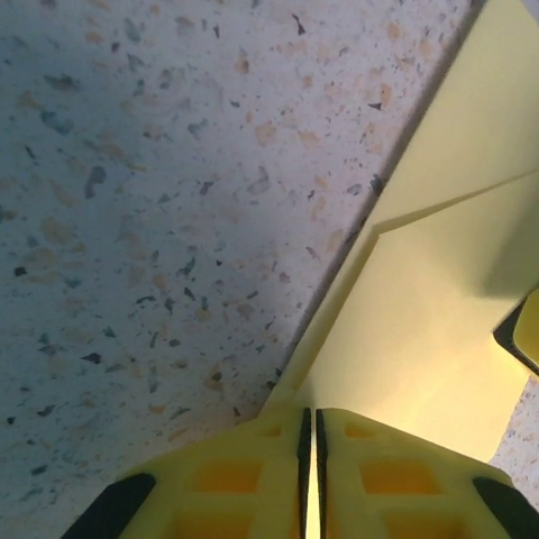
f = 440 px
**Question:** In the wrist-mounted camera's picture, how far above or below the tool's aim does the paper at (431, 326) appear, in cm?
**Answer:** 1.0 centimeters up.

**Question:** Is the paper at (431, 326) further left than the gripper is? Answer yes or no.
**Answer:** No.

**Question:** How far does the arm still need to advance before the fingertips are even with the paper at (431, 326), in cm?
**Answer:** Approximately 2.5 centimeters.

